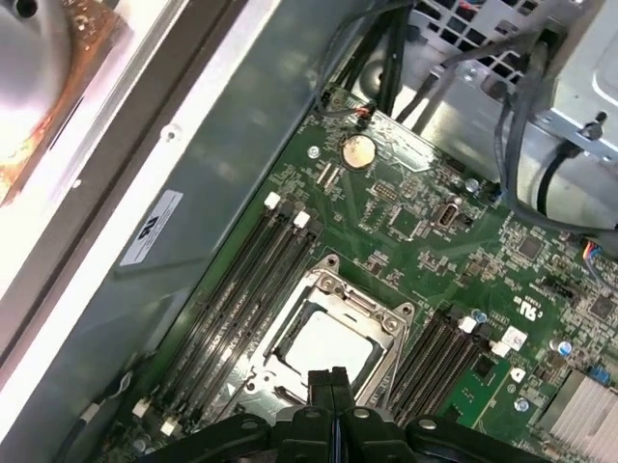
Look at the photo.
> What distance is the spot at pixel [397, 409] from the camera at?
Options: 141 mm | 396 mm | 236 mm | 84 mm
236 mm
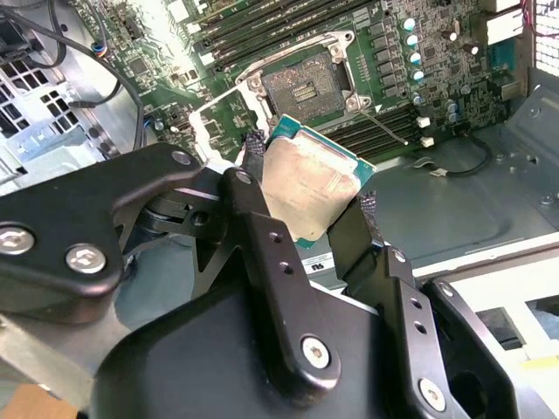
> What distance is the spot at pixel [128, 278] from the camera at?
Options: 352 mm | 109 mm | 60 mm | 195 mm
352 mm
